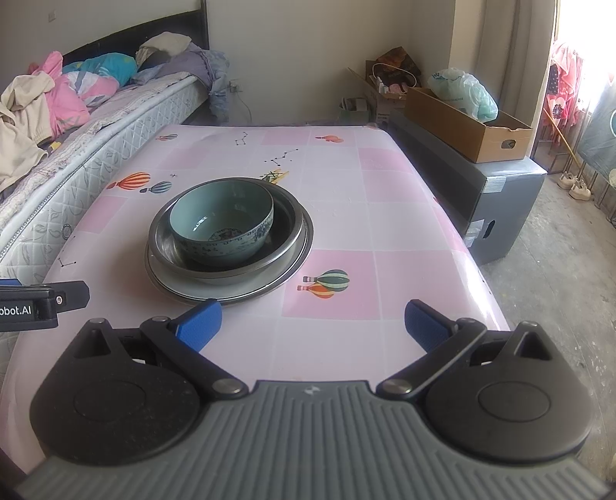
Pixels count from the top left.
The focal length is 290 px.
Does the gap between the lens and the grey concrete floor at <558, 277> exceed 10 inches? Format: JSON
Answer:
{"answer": true}
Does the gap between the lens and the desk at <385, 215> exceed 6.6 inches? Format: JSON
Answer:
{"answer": true}
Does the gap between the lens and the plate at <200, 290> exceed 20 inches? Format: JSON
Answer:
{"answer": false}
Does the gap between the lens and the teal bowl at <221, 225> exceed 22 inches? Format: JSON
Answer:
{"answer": false}
